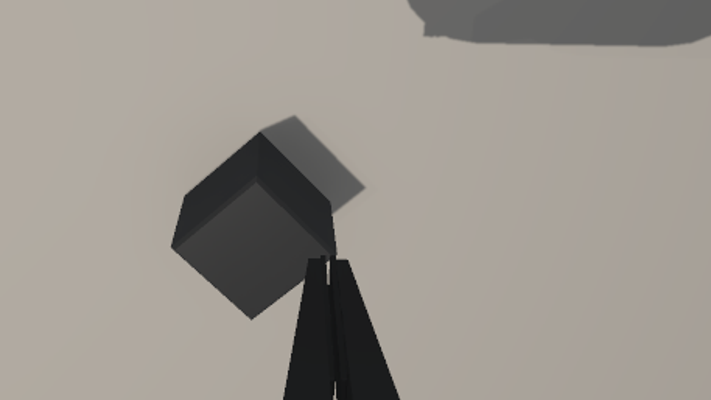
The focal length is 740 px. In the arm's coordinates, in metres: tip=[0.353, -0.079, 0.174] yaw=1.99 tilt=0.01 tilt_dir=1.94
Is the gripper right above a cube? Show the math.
Cube: at (254, 226)
Spot straight below the gripper: (308, 82)
Gap right in the image ≈ -0.019 m
Gap up in the image ≈ -0.040 m
Image right, in the arm's axes = (cos(yaw), sin(yaw)) = (cos(1.99), sin(1.99)) = (-0.407, 0.913)
Image up, in the arm's axes = (-sin(yaw), cos(yaw)) = (-0.913, -0.407)
Move = gap right · image right + gap up · image up = -0.019 · (-0.407, 0.913) + (-0.040) · (-0.913, -0.407) = (0.044, -0.001) m
Goal = tip + move = (0.353, -0.079) + (0.044, -0.001) = (0.397, -0.080) m
Distance to move = √(0.044² + (-0.001)²) = 0.044 m
Lined up (within 0.02 m)? 0.044 ≥ 0.02, so no
